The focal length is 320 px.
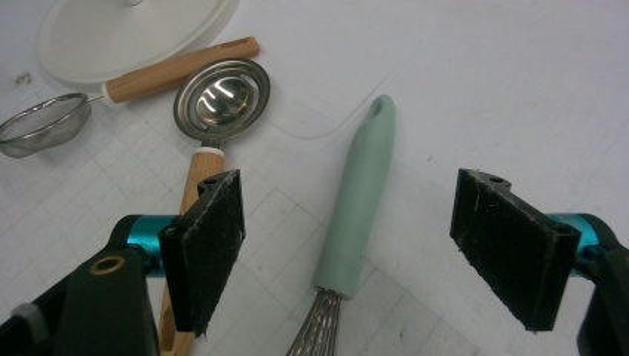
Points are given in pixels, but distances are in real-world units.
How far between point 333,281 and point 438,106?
0.430ft

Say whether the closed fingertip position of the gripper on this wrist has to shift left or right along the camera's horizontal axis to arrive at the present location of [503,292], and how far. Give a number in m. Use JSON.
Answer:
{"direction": "right", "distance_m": 0.039}

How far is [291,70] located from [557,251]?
0.213 m

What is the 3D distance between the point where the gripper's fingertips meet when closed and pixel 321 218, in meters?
0.077

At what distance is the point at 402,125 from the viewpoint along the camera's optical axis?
204 mm

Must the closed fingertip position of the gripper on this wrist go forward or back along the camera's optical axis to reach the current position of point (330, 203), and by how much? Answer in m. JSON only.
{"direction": "forward", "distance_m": 0.078}

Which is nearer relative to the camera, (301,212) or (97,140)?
(301,212)

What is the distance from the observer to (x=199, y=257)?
2.92 inches

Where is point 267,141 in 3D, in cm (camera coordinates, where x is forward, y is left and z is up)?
(21.9, 3.1, 2.5)

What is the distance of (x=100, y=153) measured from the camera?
24.5cm

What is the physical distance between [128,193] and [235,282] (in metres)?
0.106

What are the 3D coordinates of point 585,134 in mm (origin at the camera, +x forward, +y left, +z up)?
(178, -151, 25)

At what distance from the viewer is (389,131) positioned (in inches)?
7.38

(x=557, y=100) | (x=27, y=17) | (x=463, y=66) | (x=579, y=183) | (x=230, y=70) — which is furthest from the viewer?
(x=27, y=17)

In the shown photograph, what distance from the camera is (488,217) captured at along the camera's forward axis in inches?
3.41

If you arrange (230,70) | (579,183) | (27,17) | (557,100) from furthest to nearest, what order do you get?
(27,17), (230,70), (557,100), (579,183)

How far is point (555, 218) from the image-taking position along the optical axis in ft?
0.254

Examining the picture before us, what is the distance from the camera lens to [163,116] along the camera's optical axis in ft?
0.815

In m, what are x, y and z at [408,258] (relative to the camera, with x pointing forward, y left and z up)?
(0.168, -0.049, -0.042)

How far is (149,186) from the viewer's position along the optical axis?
22.2cm

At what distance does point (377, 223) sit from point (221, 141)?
115 mm

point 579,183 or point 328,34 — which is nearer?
point 579,183

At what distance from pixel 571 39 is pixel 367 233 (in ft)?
0.620

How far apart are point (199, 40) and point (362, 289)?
236 millimetres

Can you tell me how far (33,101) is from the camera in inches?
11.37

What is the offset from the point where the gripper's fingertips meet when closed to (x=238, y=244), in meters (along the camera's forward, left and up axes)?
(-0.011, 0.033, -0.013)

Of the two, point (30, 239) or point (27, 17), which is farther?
point (27, 17)
